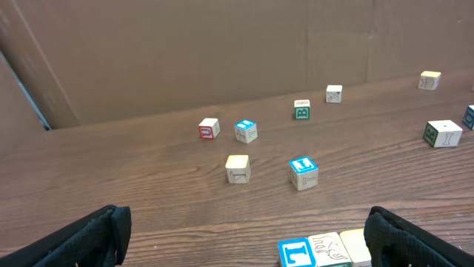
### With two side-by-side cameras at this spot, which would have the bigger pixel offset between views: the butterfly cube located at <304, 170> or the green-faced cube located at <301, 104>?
the butterfly cube

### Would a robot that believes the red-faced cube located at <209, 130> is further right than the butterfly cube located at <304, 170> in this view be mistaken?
yes

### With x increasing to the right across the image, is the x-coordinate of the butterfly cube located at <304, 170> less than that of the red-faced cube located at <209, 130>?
no

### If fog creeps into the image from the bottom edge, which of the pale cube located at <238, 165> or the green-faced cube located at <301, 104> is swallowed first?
the pale cube

